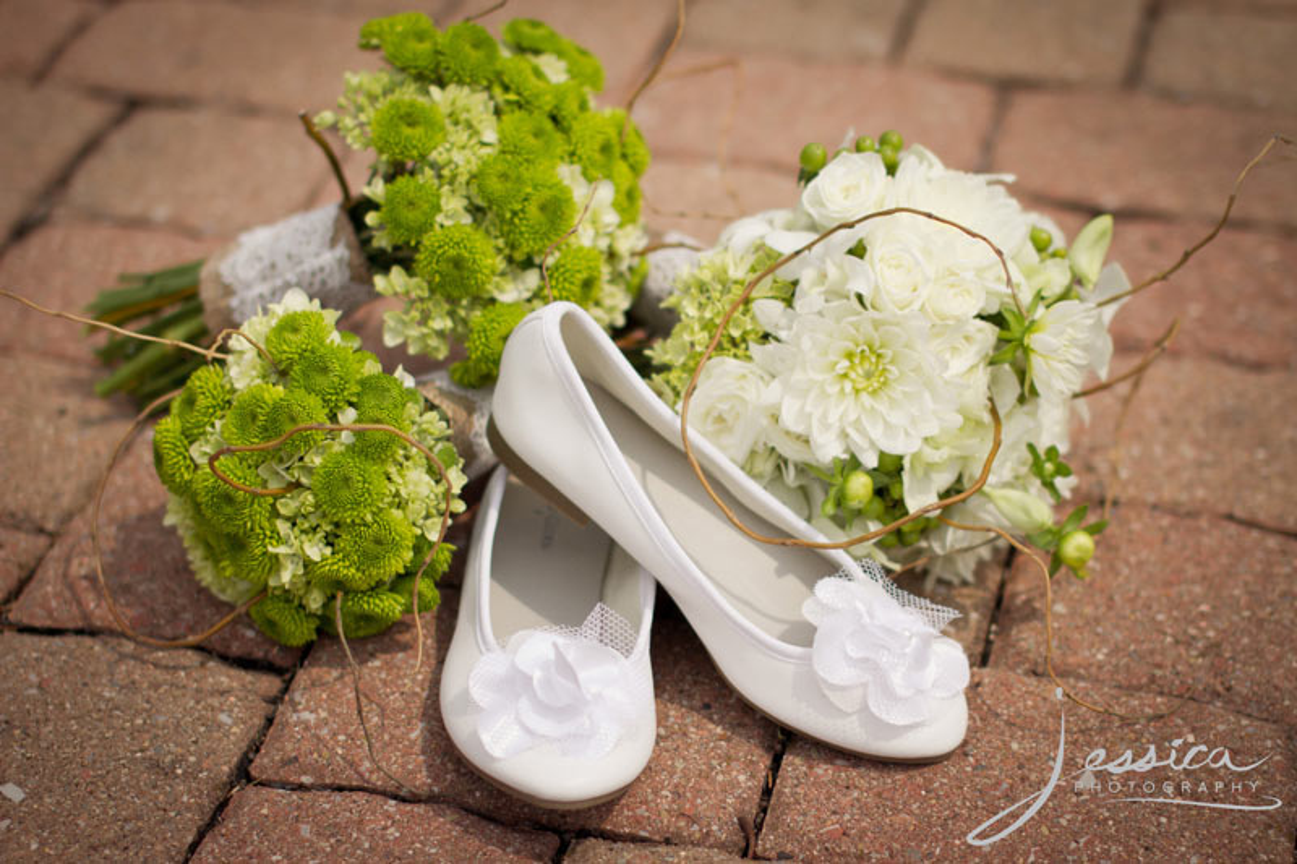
Which would the camera see as farther away: the white bouquet or the point at (1168, 542)? Use a full sentence.
Depth comparison of the white bouquet and the point at (1168, 542): the farther is the point at (1168, 542).
Tell me how far into the scene the curly willow twig located at (722, 331) sits, measured from the camera. Use a full sentence.
The camera is separated from the curly willow twig located at (722, 331) by 0.717 metres.
How far off is the point at (1015, 652) from whoever took this picture? Use a full sentence.
The point at (1015, 652) sits 0.757 metres from the camera.
Estimate the camera's range to the pair of white shoes. Use a full sentence.
In camera coordinates, the pair of white shoes has a depth of 0.747 metres.
